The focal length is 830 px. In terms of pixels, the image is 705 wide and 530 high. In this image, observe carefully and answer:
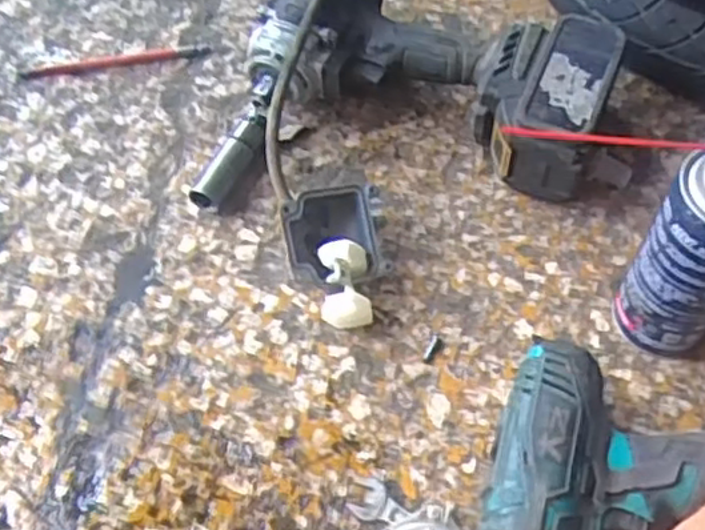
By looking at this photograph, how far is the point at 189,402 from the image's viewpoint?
50.2 centimetres

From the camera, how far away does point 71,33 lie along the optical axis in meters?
0.647

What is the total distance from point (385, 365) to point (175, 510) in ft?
0.484

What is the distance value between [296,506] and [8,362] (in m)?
0.199

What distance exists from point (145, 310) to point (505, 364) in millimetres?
230

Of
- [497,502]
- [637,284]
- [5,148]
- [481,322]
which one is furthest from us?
[5,148]

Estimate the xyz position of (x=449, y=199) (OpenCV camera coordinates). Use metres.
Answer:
(0.067, -0.045, 0.566)

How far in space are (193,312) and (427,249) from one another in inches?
6.19

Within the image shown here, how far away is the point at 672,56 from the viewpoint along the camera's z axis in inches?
21.78

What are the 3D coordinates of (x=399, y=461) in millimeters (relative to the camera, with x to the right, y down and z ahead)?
(27, 114, 481)

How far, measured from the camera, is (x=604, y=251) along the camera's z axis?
0.543 meters

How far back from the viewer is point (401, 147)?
588mm

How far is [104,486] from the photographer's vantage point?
0.479 meters

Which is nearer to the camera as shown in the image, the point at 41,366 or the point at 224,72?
the point at 41,366

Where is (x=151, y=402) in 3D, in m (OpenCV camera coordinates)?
(-0.121, 0.083, 0.502)

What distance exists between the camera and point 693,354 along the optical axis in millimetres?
506

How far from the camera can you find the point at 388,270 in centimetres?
52.6

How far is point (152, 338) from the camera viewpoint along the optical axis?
522 millimetres

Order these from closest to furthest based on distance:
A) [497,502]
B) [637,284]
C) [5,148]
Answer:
[497,502] < [637,284] < [5,148]

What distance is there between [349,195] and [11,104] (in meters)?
0.275

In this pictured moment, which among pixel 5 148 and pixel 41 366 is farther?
pixel 5 148

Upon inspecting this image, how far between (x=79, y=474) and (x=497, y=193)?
319 mm

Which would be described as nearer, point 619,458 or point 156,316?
point 619,458
